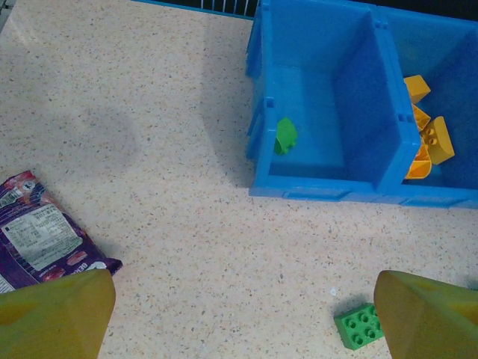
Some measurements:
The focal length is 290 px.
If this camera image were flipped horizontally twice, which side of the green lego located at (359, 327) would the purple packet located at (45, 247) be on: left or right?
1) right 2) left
2
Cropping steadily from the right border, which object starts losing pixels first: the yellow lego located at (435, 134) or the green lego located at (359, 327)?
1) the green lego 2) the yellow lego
2
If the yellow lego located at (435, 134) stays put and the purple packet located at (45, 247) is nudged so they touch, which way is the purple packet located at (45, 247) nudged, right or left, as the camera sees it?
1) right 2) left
1
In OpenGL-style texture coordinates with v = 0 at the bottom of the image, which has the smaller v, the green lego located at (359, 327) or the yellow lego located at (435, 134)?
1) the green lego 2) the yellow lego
1
